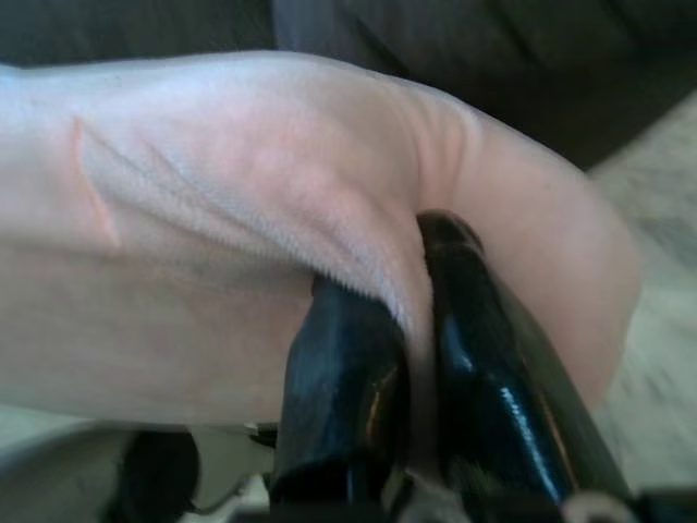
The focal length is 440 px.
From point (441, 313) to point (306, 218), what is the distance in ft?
0.078

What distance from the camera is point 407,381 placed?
5.9 cm

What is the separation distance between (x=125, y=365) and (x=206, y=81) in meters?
0.065

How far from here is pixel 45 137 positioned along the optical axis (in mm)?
80

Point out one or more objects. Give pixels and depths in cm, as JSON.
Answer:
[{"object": "pillow", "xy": [219, 219], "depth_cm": 6.7}]

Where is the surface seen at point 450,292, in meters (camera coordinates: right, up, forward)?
(0.015, -0.006, 0.063)

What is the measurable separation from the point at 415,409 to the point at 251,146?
0.046 m

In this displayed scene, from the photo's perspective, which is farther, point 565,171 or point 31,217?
point 565,171

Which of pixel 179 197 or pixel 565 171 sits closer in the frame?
pixel 179 197

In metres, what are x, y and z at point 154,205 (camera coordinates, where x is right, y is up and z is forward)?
(-0.032, 0.008, 0.072)

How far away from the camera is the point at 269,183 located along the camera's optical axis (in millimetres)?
65

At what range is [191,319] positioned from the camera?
0.294 feet

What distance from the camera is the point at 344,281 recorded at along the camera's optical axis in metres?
0.066

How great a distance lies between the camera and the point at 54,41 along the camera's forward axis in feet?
1.170

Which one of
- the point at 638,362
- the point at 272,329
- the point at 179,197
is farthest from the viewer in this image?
the point at 638,362

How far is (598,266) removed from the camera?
0.340ft

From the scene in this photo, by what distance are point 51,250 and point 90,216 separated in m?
0.012

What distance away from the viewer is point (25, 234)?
84 mm
